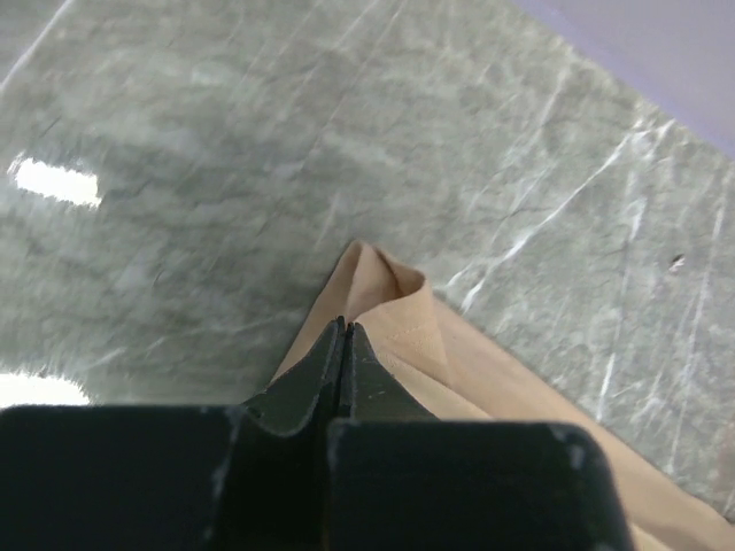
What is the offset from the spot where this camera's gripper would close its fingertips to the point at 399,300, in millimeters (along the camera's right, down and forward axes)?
(23, -7, 78)

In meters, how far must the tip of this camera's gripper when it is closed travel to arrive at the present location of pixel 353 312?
0.07

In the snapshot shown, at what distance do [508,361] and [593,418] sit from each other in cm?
10.3

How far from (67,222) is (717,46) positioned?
1.065 feet

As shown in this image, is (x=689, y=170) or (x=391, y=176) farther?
(x=689, y=170)

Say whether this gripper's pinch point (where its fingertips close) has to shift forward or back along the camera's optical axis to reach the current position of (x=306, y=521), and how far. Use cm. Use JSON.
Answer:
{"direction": "back", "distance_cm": 8.4}

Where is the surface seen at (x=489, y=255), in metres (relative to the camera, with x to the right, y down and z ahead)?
(0.070, -0.013, 0.253)

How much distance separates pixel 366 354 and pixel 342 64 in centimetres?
14.4

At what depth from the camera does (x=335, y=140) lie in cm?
20.3

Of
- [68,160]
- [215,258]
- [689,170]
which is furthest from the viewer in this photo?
[689,170]

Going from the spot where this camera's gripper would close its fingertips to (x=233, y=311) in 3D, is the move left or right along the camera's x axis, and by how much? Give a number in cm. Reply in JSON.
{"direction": "left", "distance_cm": 5.2}

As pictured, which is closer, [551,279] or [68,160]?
[68,160]

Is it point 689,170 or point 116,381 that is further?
point 689,170

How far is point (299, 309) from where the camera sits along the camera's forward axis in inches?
8.23

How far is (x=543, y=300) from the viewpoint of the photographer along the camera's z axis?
277mm

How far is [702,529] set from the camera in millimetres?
392

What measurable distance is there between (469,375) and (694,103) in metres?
0.23

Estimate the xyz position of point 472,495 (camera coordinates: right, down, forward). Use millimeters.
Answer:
(7, 14, 30)

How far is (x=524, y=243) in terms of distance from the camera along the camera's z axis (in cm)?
26.3

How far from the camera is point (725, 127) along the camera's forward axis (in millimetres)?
311

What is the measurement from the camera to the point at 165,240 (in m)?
0.18

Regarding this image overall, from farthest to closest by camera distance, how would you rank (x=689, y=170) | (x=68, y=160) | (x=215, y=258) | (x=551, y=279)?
(x=689, y=170) > (x=551, y=279) > (x=215, y=258) > (x=68, y=160)

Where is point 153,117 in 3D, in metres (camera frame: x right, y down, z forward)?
(-0.082, -0.062, 0.171)

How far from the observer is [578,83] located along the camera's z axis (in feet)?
0.86

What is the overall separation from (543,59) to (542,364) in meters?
0.18

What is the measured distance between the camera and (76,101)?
16.0cm

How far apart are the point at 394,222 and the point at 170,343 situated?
0.12m
